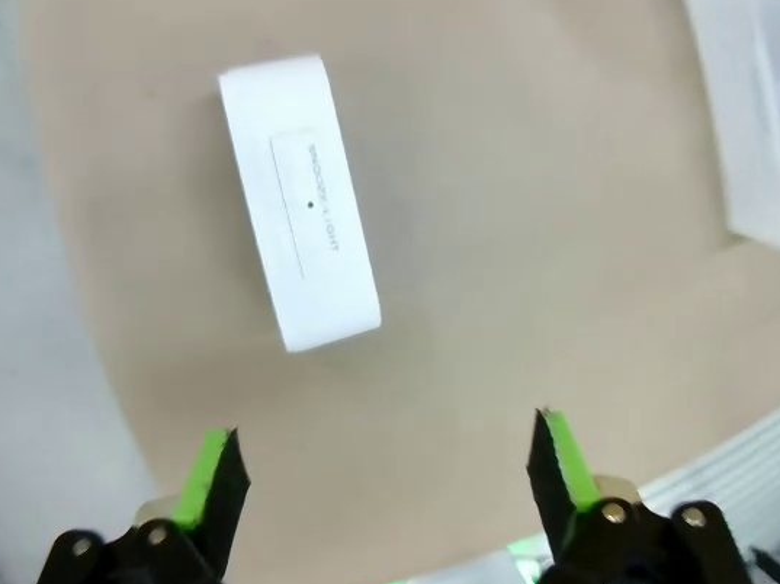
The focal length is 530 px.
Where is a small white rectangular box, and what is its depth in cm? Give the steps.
Position in the image: (301, 218)
Endpoints: (268, 62), (333, 342)
Span in the image = sqrt((333 - 268)**2 + (342 - 62)**2) = 287 px
Actual span ~ 13.2 cm
Distance = focal length * actual span / span in the image = 530 * 13.2 / 287 = 24.4 cm
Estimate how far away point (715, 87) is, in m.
0.30
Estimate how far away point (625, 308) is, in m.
0.34
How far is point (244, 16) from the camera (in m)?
0.28
